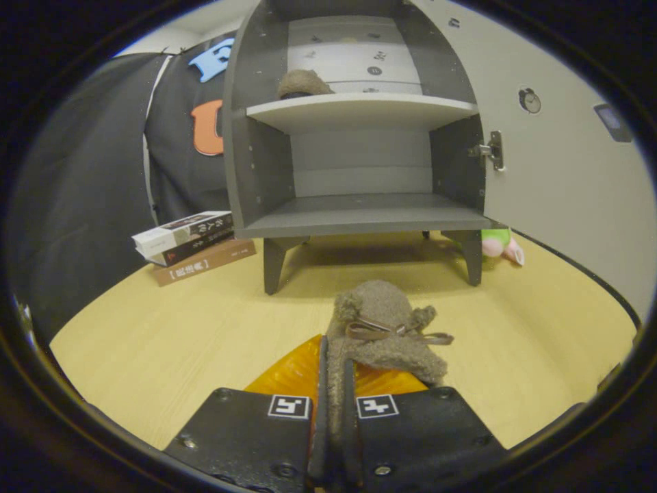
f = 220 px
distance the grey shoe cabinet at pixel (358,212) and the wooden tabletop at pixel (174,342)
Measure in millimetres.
334 mm.
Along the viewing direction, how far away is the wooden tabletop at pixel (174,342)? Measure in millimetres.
221 mm.
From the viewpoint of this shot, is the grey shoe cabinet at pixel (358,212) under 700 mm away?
Yes.
